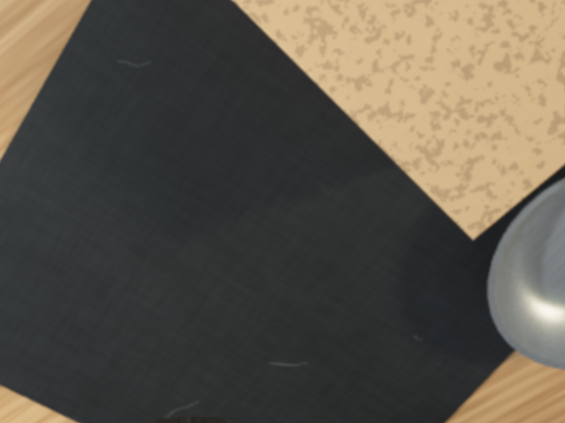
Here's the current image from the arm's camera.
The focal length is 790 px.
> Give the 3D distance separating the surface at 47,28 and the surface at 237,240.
0.126 metres
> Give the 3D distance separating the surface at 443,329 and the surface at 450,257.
0.039 metres
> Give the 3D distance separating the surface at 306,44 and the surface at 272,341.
0.180 metres
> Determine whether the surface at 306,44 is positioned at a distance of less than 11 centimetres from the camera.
No.
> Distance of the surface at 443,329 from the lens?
0.403 metres or so.
